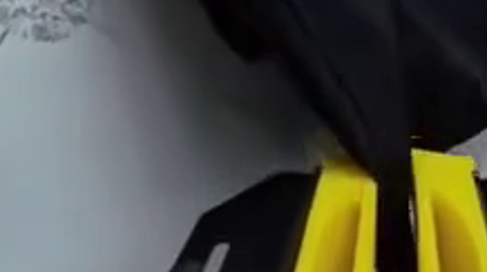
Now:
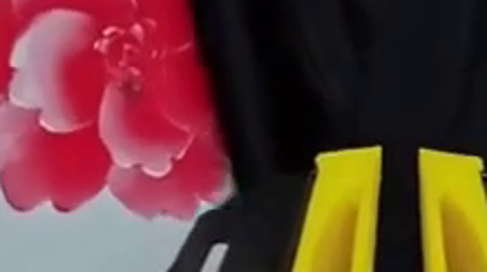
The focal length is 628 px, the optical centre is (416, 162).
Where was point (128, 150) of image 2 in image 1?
out of view
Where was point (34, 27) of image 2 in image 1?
out of view
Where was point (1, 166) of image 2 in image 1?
out of view
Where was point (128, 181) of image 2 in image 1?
out of view
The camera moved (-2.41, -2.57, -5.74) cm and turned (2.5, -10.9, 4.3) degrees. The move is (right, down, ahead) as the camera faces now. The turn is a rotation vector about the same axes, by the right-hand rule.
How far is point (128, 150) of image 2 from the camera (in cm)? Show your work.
In image 1: out of view, so can't triangulate
Depth ≈ 17.7 cm
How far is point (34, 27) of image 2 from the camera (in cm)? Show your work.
In image 1: out of view, so can't triangulate
Depth ≈ 15.9 cm
